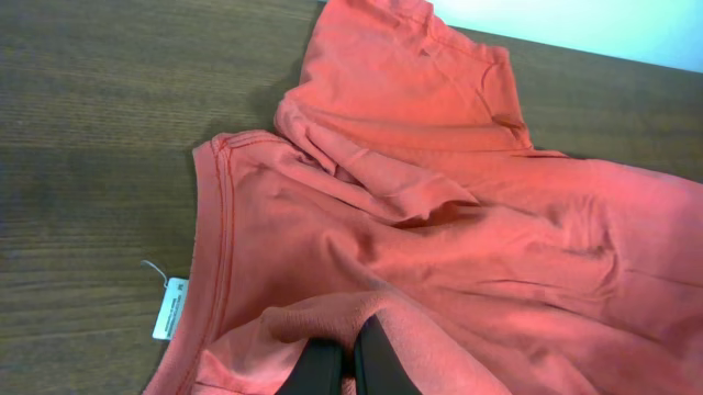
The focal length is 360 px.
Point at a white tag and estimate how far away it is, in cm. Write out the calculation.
Location: (177, 290)
Edges: (162, 339), (180, 279)
Span in pixels = sqrt((180 - 162)^2 + (339 - 279)^2) = 63 px
Actual span: about 3.2 cm
Depth = focal length * actual span / span in pixels = 360 * 3.2 / 63 = 18.3 cm
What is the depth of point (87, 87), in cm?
21.7
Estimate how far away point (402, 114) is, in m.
0.281
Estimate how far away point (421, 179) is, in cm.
24.6
